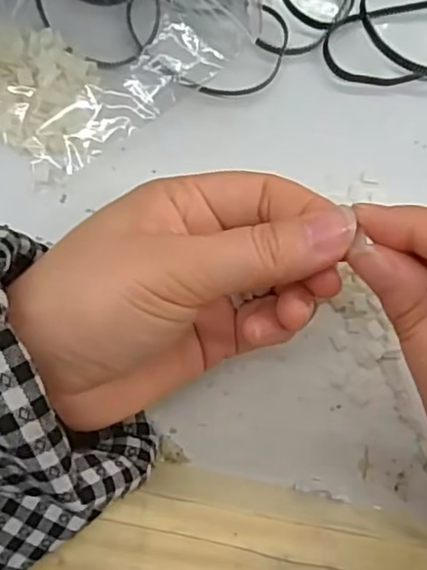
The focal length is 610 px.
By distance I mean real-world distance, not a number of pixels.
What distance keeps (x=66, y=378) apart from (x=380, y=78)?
0.195m

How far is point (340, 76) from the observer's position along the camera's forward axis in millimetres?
282

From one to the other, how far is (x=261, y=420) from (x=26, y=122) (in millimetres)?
158

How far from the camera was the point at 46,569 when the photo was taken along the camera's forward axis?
0.742ft

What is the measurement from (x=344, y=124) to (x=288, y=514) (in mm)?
171

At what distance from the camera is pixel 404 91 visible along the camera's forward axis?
11.11 inches

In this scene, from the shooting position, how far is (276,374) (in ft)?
0.827

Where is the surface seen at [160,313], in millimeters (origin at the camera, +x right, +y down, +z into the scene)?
(-15, 9, 183)

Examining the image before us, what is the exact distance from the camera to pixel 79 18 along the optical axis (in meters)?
0.278

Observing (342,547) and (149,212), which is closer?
(149,212)

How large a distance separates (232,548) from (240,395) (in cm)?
6.0

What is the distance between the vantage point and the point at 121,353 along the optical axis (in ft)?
0.609

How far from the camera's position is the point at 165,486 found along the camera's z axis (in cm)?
23.8

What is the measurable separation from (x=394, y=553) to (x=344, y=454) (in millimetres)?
44

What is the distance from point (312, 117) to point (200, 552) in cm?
19.0

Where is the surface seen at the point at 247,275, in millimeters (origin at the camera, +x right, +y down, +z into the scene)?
(10, -3, 184)

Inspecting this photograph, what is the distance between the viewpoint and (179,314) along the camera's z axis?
18.4 centimetres

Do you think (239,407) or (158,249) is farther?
(239,407)

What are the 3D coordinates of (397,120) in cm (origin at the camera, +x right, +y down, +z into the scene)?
(8.4, -7.4, 28.0)

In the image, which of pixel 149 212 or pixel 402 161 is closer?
pixel 149 212

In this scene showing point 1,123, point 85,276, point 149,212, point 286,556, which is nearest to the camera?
point 85,276

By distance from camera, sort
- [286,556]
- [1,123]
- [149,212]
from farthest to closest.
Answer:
[1,123]
[286,556]
[149,212]

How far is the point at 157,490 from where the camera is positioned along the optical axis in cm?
23.7
